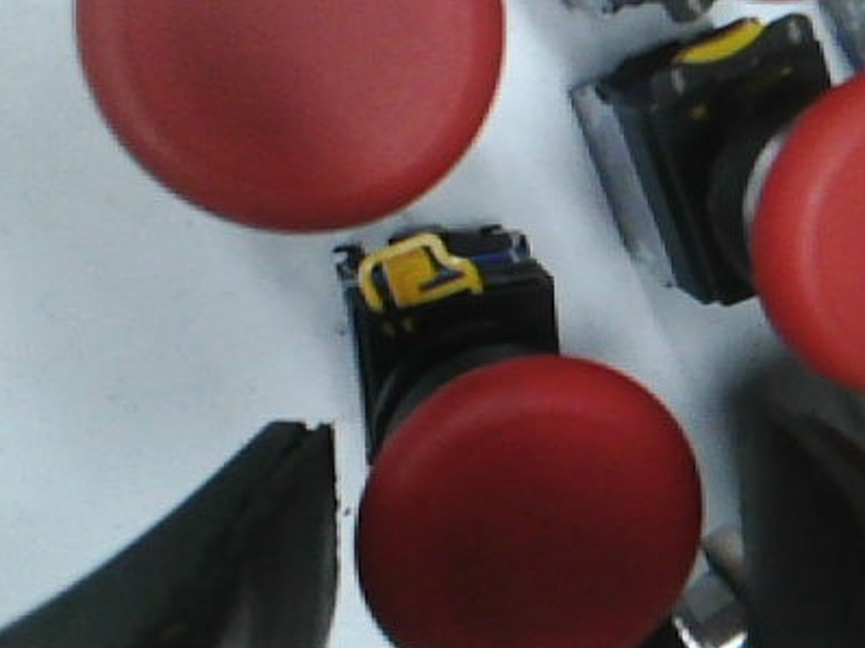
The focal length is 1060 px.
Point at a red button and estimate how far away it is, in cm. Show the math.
Pixel: (292, 7)
Endpoints: (79, 21), (500, 21)
Size in pixels = 500 − 79 = 421 px
True size ≈ 3.7 cm
Depth = focal length × true size / size in pixels = 1060 × 3.7 / 421 = 9.3 cm
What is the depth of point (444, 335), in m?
0.149
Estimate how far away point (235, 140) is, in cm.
9.5
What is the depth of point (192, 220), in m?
0.170
